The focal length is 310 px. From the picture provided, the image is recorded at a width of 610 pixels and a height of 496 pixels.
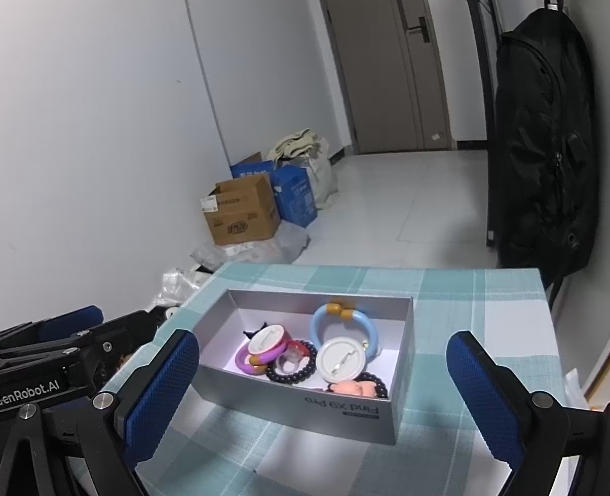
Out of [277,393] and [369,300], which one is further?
[369,300]

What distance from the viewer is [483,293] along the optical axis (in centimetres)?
28.7

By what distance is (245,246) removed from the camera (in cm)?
121.3

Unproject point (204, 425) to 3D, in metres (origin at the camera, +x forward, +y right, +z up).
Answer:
(0.232, -0.090, -0.155)

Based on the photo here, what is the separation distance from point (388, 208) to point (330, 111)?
1.26 meters

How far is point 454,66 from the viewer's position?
181.7cm

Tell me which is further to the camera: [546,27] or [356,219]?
[356,219]

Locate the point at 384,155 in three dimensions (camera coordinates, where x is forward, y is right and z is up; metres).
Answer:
(2.403, 0.643, 0.754)

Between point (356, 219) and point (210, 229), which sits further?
point (356, 219)

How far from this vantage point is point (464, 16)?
1.56 m

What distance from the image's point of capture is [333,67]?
2.23 metres

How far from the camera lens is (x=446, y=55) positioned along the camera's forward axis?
1804mm

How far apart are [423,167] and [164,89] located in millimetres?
1643

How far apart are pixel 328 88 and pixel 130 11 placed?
1785mm

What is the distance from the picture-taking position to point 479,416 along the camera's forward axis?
2.89 inches

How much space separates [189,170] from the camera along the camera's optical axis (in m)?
1.21

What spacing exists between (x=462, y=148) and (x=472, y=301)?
229.4cm
